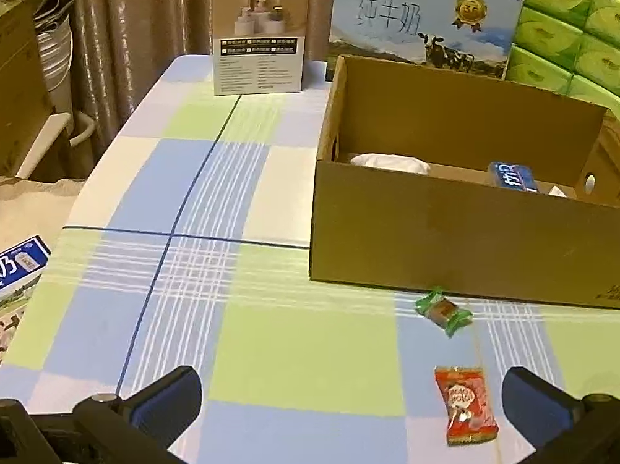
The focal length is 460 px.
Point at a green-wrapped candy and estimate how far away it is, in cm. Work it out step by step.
Location: (443, 309)
Edges: (423, 296), (464, 327)
Span in pixels = sqrt((464 - 423)^2 + (327 - 296)^2) = 51 px
Actual span ≈ 4.7 cm
Distance from the camera = focal length * actual span / span in pixels = 460 * 4.7 / 51 = 42.4 cm
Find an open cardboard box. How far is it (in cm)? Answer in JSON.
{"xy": [489, 243], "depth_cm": 37.7}
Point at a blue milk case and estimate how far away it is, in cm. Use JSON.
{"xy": [424, 18], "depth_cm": 61.0}
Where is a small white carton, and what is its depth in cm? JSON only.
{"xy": [262, 28], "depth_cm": 58.4}
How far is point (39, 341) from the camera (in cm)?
33.0
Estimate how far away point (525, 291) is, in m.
0.42
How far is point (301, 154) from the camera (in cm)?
56.3
